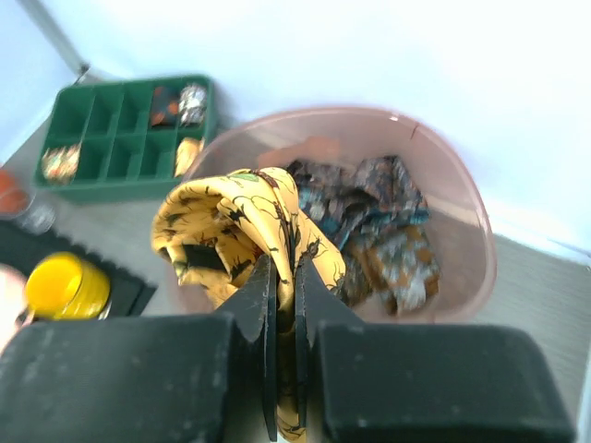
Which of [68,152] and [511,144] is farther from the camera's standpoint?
[68,152]

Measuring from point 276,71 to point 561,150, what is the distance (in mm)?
419

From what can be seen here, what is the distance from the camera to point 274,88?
2.035ft

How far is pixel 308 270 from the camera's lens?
123 mm

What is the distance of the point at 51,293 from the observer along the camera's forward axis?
1.883 ft

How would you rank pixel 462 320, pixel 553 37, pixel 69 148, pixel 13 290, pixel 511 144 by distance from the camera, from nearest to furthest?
pixel 553 37
pixel 462 320
pixel 511 144
pixel 13 290
pixel 69 148

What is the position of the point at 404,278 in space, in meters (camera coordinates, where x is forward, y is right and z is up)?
(0.532, 0.159, -0.084)

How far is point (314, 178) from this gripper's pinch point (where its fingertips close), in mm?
471

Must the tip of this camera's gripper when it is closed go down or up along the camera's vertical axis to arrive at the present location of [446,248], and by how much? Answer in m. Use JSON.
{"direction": "down", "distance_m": 0.028}

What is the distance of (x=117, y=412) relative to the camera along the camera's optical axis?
0.029m

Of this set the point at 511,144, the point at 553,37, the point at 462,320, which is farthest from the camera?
the point at 511,144

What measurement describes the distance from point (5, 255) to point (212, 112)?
45.4 centimetres

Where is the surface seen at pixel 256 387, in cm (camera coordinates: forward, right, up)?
(6.2, -0.7, -2.9)

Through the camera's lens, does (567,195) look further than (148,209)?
No

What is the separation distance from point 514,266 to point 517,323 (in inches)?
3.66

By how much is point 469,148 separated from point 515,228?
0.636ft

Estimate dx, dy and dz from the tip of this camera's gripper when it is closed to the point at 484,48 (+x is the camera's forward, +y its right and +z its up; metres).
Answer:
(0.238, 0.205, 0.205)

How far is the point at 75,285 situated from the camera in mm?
604

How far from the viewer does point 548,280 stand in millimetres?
577

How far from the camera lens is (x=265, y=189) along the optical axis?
13.6cm

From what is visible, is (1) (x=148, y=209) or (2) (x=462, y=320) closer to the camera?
(2) (x=462, y=320)

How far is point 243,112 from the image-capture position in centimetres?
73.8

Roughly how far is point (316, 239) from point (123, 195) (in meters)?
0.584

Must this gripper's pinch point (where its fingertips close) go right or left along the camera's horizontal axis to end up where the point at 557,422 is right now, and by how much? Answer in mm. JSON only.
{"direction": "right", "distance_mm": 24}

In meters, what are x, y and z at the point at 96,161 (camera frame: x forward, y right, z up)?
(0.688, -0.384, 0.113)

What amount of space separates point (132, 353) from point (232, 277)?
0.408ft

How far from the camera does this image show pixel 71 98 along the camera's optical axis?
28.18 inches
